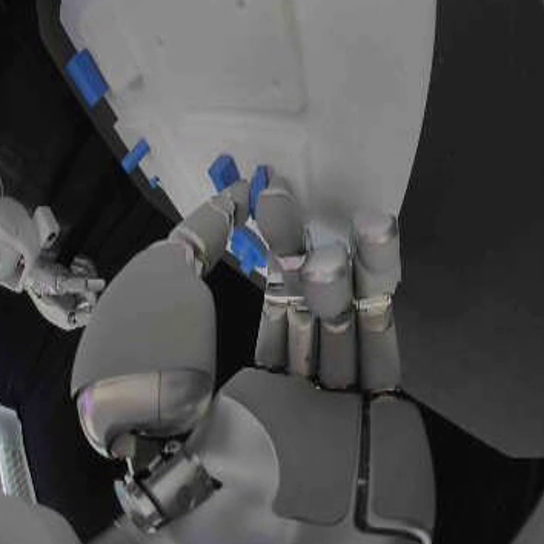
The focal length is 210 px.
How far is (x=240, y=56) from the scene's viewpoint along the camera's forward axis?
72 millimetres

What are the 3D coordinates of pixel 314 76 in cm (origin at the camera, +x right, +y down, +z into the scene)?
(1.9, -6.4, 7.0)

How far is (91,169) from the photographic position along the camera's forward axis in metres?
0.726

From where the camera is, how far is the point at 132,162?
0.192 meters

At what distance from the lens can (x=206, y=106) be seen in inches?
4.46

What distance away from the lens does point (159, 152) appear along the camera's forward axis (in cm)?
20.4

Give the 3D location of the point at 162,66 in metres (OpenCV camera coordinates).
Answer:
(-0.074, -0.113, 0.103)

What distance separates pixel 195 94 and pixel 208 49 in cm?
3.6

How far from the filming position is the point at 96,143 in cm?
67.7

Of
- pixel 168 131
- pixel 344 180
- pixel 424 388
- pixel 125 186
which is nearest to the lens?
pixel 344 180

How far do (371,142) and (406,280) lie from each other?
0.323 feet

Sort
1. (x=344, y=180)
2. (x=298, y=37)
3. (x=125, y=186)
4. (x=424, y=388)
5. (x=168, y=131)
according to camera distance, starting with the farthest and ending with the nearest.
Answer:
(x=125, y=186) → (x=424, y=388) → (x=168, y=131) → (x=344, y=180) → (x=298, y=37)

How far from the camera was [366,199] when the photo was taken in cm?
10.2

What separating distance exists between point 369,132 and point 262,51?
52 mm

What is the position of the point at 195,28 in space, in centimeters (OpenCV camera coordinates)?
(-3.5, -9.5, 6.9)

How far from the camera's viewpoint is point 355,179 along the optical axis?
0.097 meters

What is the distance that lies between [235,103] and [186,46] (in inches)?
1.58

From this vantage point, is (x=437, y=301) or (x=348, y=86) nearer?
(x=348, y=86)

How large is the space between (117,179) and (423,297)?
1.271m

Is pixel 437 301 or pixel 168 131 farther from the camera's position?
pixel 168 131

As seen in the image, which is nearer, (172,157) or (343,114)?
(343,114)

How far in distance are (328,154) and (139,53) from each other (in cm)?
15.6

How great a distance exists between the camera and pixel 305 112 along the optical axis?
0.086m
